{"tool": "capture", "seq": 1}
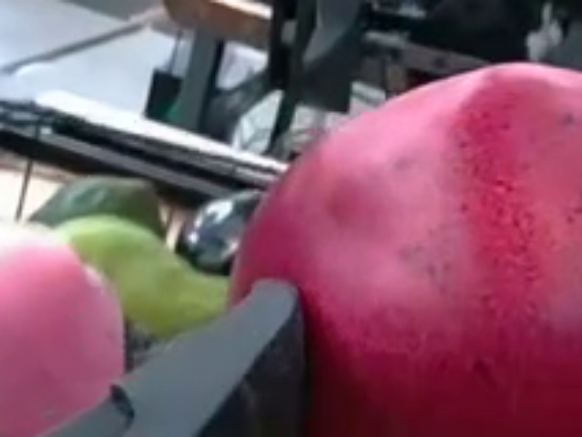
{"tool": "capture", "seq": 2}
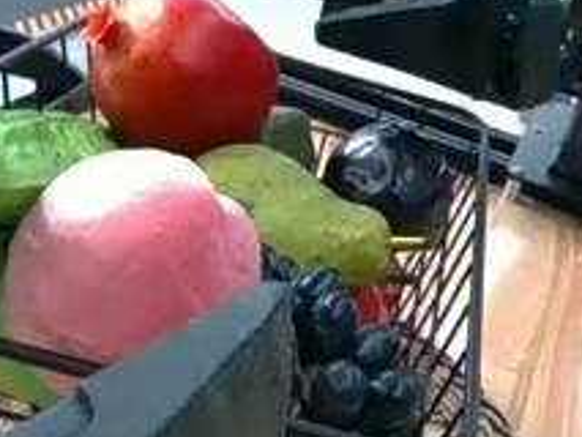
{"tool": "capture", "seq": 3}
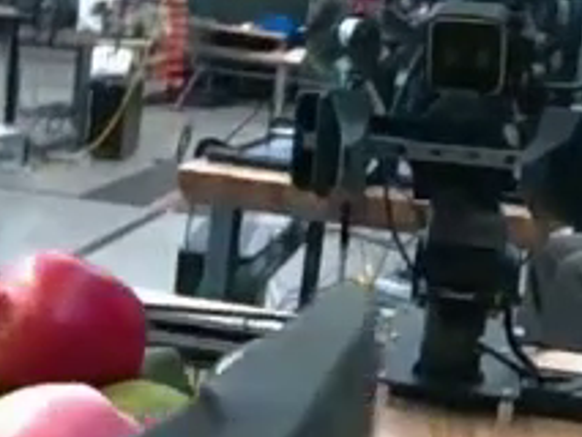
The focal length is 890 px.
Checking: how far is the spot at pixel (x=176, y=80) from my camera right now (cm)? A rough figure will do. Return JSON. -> {"answer_cm": 552}
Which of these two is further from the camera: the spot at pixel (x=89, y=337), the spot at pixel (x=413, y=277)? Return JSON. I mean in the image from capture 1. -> {"answer": "spot at pixel (x=89, y=337)"}
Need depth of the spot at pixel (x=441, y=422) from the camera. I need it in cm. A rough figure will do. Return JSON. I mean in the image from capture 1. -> {"answer_cm": 9}
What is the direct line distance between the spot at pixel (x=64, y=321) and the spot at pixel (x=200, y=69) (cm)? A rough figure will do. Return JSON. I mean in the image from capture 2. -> {"answer_cm": 17}
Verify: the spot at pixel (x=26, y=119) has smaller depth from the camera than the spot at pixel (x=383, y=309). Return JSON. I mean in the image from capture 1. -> {"answer": false}
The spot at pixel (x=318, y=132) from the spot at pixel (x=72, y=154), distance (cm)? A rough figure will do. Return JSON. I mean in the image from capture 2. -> {"answer_cm": 44}
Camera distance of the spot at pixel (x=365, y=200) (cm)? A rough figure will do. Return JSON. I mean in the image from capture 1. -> {"answer_cm": 10}
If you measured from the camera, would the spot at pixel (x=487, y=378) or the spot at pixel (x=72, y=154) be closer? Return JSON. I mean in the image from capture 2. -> {"answer": "spot at pixel (x=72, y=154)"}
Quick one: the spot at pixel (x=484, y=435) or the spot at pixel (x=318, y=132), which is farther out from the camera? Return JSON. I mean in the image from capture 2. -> {"answer": "spot at pixel (x=318, y=132)"}
